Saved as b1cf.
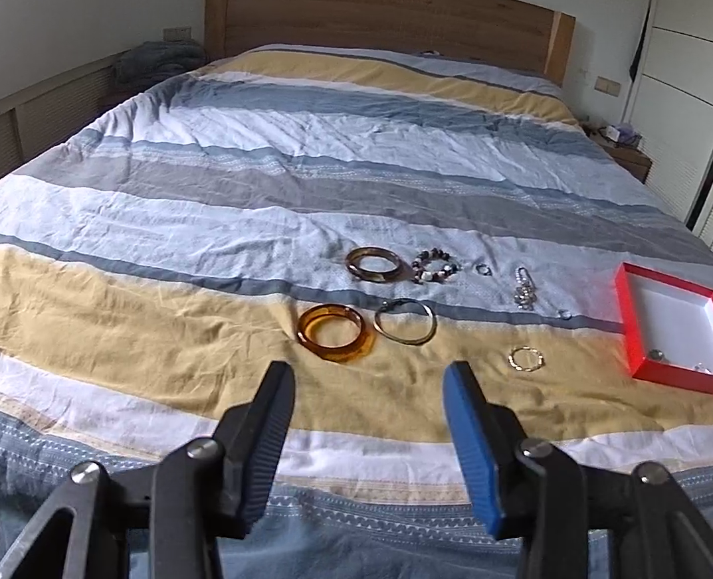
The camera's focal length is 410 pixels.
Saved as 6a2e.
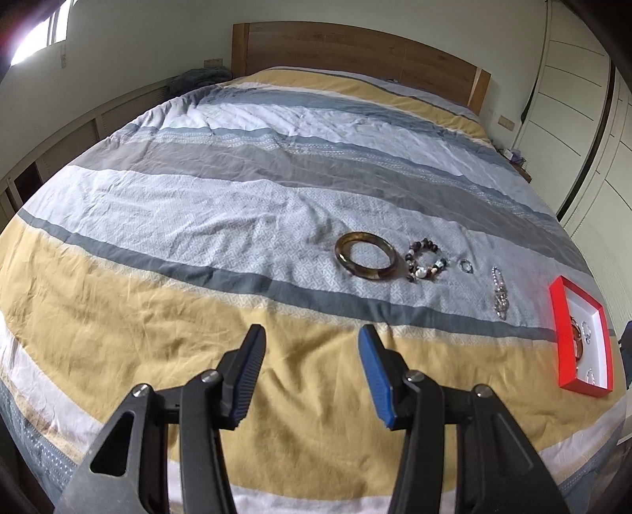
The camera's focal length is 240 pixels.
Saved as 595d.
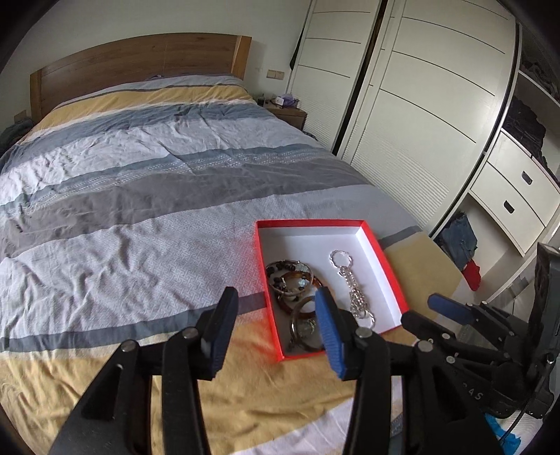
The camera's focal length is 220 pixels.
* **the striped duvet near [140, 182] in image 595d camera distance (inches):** 15.6
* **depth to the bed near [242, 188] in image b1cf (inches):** 27.0
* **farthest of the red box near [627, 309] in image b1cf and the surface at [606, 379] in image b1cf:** red box near [627, 309] in image b1cf
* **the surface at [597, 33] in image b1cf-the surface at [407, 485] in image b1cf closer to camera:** surface at [407, 485] in image b1cf
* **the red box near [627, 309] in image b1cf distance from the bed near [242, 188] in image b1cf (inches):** 25.7
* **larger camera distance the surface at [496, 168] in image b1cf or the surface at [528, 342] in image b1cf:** surface at [496, 168] in image b1cf
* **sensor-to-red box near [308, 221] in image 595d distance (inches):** 14.0
